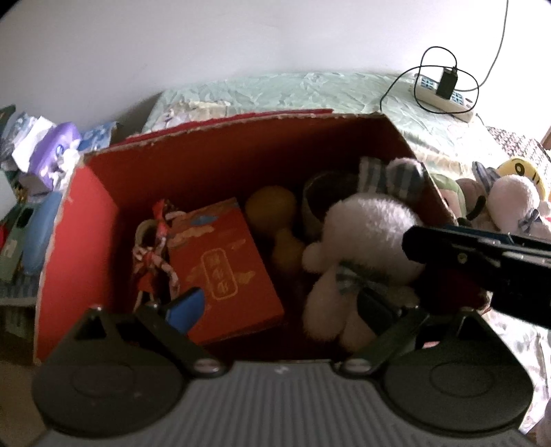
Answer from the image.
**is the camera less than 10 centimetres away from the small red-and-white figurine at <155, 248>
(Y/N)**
N

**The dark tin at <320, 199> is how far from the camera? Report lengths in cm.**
24.9 centimetres

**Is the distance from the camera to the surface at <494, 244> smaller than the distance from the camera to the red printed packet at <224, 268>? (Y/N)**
Y

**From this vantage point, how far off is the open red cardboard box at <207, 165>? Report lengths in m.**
0.226 metres

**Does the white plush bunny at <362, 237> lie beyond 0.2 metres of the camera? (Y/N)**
N

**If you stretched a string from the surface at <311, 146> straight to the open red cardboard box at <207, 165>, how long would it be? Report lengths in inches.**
3.8 inches

